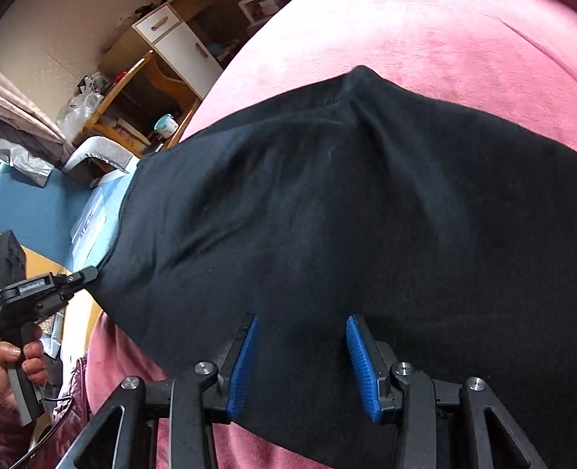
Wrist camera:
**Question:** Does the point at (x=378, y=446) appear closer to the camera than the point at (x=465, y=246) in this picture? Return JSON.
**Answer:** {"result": true}

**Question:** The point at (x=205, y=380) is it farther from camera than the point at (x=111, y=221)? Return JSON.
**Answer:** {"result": false}

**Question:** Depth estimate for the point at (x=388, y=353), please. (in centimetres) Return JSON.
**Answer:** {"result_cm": 8.3}

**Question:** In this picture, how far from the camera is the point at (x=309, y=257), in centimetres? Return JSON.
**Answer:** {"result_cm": 14.3}

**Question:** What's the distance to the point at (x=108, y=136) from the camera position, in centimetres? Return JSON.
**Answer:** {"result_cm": 79.5}

